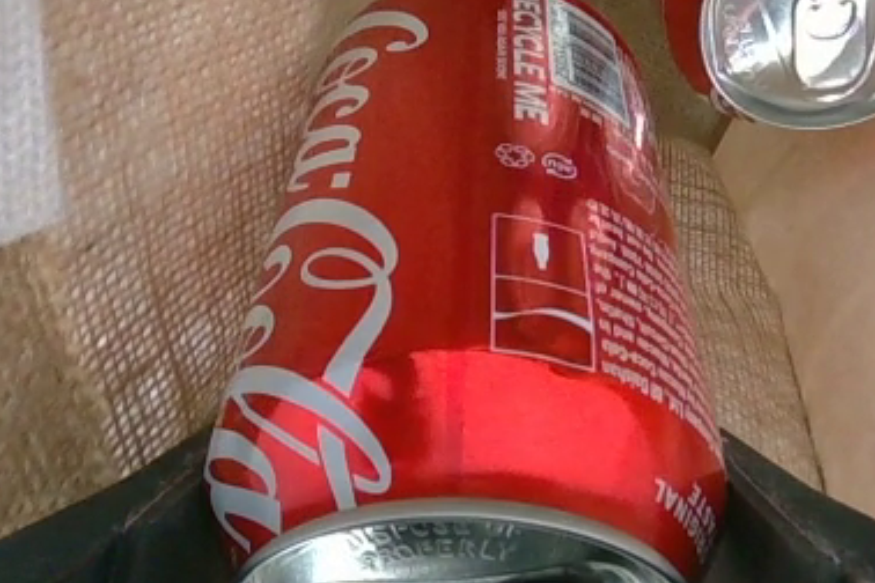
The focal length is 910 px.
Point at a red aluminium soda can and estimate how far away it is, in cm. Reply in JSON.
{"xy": [464, 473], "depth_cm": 8.8}
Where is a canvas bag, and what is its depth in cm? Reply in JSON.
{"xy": [140, 10], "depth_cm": 12.3}
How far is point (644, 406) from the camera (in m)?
0.10
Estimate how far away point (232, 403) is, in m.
0.10
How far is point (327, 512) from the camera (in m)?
0.09
